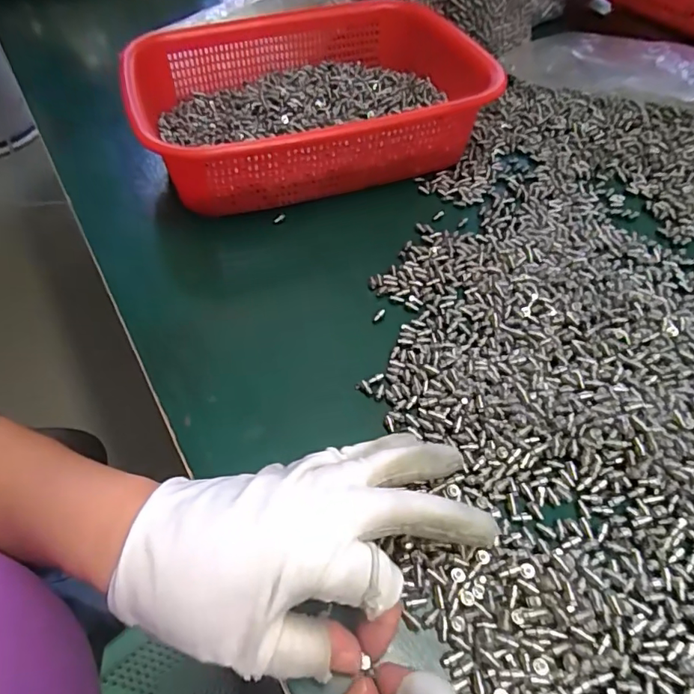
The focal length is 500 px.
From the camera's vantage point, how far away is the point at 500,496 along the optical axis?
267mm

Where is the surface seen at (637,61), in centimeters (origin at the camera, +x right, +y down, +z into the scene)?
(26.0, -25.9, 47.3)

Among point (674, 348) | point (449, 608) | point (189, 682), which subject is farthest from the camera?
point (189, 682)

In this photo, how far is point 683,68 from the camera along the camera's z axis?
1.487 ft

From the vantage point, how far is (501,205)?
409mm

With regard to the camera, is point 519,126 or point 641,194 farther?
point 519,126

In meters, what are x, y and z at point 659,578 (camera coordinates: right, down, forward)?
(0.142, 0.106, 0.246)

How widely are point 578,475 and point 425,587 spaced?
0.102 metres

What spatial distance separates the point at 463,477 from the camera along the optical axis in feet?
0.888

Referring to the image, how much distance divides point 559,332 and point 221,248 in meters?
0.258

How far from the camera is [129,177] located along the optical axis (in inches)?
17.09

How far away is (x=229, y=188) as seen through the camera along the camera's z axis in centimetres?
37.1

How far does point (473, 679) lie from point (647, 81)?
47.6cm

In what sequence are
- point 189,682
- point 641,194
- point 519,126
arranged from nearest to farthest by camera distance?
point 189,682, point 641,194, point 519,126

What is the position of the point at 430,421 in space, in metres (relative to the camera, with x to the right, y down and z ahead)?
(0.046, 0.042, 0.290)

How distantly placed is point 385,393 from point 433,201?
19.0 cm

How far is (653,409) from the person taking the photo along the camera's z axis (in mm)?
290

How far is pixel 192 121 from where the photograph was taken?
439 mm

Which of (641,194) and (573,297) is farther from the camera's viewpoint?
(641,194)

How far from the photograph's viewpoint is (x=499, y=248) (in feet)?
1.241

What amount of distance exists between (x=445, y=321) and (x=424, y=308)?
1.7 cm

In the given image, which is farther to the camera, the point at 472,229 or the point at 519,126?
the point at 519,126

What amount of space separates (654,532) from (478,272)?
18.5 centimetres
